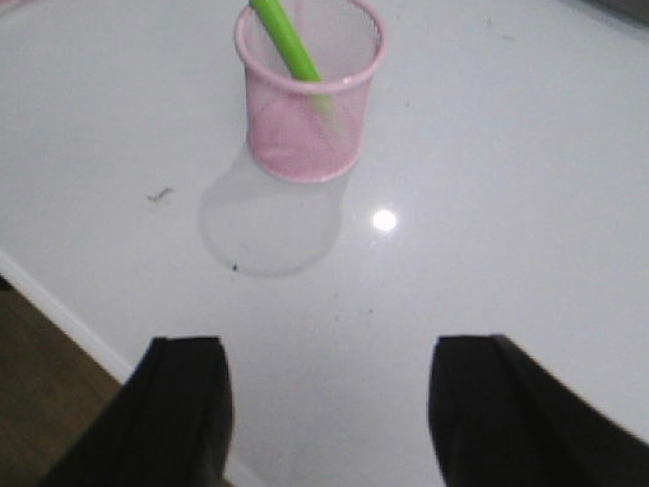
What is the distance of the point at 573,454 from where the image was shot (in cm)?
7.9

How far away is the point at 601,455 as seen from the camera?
0.258ft

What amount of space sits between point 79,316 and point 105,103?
16.4cm

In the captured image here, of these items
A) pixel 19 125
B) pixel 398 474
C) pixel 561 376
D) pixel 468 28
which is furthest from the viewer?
pixel 468 28

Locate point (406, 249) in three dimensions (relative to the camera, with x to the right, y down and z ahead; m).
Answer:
(0.053, 0.004, 0.406)

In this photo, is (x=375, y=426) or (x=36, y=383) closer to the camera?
(x=375, y=426)

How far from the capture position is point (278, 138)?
1.269 feet

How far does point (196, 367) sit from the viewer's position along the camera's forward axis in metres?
0.103

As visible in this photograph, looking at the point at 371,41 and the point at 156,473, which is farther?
the point at 371,41

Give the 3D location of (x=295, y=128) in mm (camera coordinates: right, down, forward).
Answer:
(-18, -69, 373)

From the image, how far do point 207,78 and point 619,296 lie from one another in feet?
1.053

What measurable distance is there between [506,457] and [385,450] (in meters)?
0.272

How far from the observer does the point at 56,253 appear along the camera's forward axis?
1.274 ft

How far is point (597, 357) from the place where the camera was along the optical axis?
1.239ft

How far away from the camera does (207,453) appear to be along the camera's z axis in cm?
9.3

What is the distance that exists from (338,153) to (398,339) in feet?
0.407

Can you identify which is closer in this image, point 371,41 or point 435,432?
point 435,432

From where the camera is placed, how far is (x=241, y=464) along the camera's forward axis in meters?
0.336

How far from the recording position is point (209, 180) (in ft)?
1.385

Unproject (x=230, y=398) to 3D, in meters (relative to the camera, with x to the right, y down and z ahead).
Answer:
(-0.017, 0.028, 0.114)

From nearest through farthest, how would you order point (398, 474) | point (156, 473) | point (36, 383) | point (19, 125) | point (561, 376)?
point (156, 473) → point (398, 474) → point (561, 376) → point (19, 125) → point (36, 383)

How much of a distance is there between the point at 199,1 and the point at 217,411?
0.472 metres

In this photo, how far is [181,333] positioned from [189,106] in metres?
0.175
